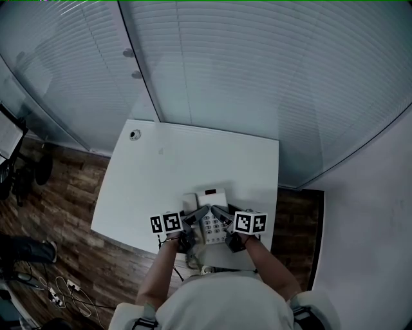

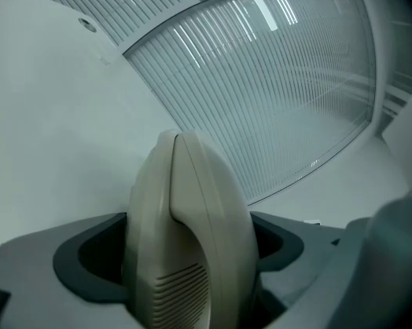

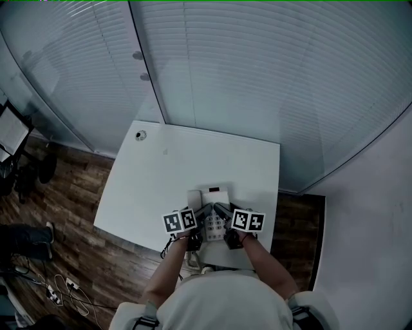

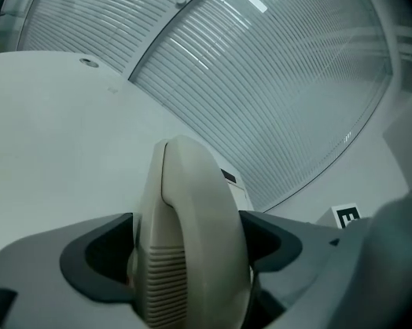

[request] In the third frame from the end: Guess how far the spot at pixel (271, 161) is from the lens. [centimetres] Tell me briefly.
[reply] Somewhere near 66.4 cm.
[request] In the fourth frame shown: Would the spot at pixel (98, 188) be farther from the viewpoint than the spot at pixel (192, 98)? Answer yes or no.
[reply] no
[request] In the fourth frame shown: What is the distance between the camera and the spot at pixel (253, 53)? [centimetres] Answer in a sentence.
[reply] Its depth is about 32.1 cm.
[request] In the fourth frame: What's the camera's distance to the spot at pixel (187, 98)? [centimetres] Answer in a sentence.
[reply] The spot at pixel (187, 98) sits about 40.1 cm away.
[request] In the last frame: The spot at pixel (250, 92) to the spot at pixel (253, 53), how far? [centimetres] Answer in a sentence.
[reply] It comes to 15.1 cm.
